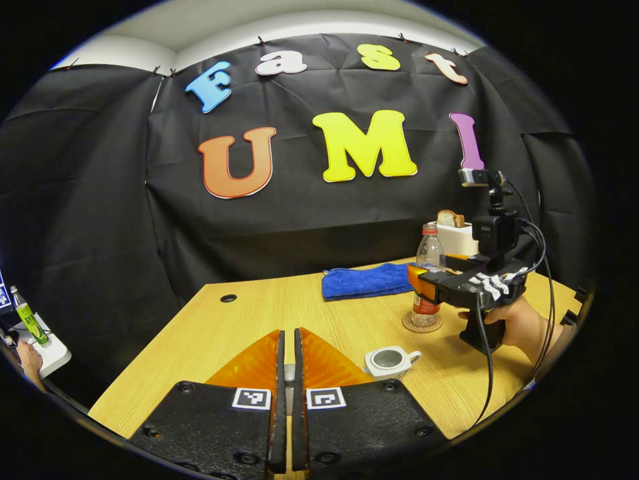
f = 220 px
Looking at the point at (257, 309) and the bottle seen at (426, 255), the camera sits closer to the bottle seen at (426, 255).
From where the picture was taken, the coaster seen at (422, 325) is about 0.366 metres away.
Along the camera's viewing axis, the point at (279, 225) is 0.706 metres out.
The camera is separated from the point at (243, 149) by 0.687 metres.
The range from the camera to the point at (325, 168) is 0.689 metres.
